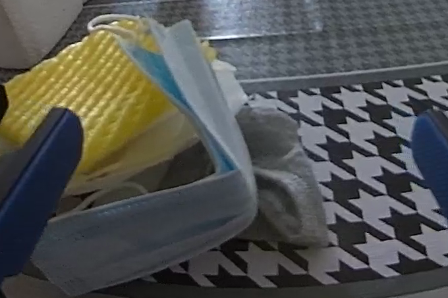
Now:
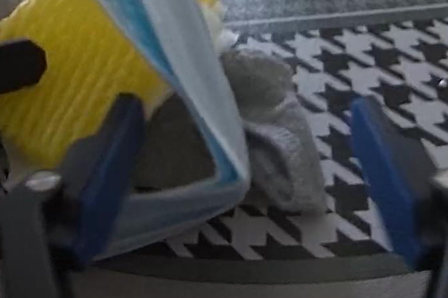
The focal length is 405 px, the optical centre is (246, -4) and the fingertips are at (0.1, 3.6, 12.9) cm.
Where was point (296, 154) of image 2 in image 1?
[303, 195]
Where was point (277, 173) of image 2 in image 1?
[286, 211]
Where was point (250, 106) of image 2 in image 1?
[263, 155]
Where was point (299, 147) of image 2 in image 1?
[306, 189]
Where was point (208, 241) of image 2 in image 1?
[227, 272]
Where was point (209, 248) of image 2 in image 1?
[228, 278]
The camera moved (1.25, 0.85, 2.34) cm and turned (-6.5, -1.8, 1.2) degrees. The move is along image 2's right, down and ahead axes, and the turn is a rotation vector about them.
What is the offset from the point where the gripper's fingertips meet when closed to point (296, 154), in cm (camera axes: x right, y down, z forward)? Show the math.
Same point in image 1: (303, 195)
Lens distortion: too large to triangulate
Depth by eye ≈ 12.9 cm
Right of the camera ≈ 1.7 cm
Down from the camera ≈ 5.4 cm
Offset = (right, down, depth) - fingertips = (1.7, 5.4, 12.9) - (0.1, 3.6, 12.9) = (1.6, 1.8, 0.0) cm
Between the fingers? maybe
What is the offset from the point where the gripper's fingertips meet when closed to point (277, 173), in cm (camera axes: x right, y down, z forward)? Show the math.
Same point in image 1: (286, 211)
Lens distortion: too large to triangulate
Depth by eye ≈ 13.0 cm
Right of the camera ≈ 1.1 cm
Down from the camera ≈ 6.1 cm
Offset = (right, down, depth) - fingertips = (1.1, 6.1, 13.0) - (0.1, 3.6, 12.9) = (1.0, 2.5, 0.1) cm
Between the fingers? no
